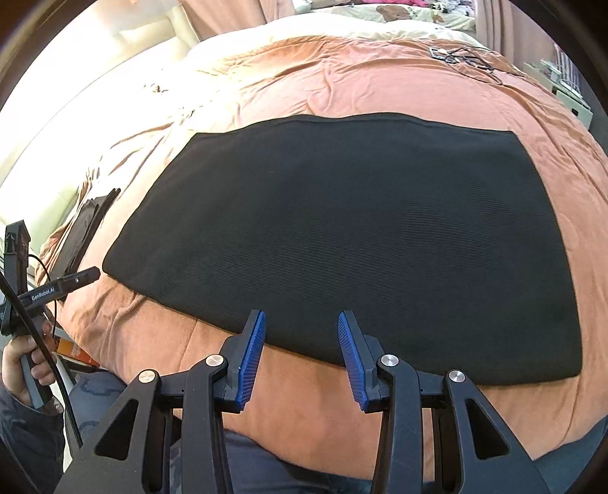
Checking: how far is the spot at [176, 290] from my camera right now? Approx. 249mm.
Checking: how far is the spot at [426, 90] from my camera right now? Approx. 341mm.
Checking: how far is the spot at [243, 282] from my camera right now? Approx. 229mm.
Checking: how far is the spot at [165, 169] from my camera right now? Approx. 378mm.
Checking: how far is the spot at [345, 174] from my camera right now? Approx. 251mm.
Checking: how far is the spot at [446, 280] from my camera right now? Approx. 175mm.
